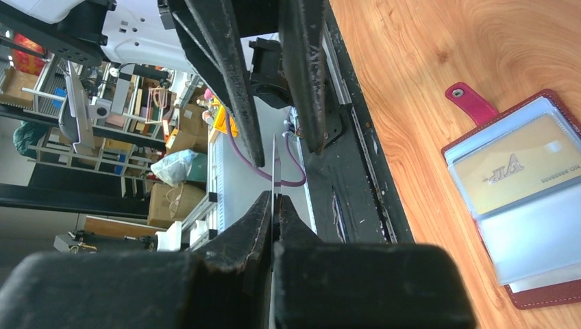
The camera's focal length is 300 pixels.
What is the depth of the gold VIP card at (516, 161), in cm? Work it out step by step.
Actual size ≈ 5.4 cm
Endpoints: (505, 135), (530, 194)
Size in the image = √((530 − 505)² + (194 − 135)²) = 64 px
Depth = focal length × actual size ÷ size in the image = 300 × 5.4 ÷ 64 = 25.3 cm
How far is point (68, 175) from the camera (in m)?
4.379
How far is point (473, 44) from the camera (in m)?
0.314
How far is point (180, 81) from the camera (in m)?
1.359
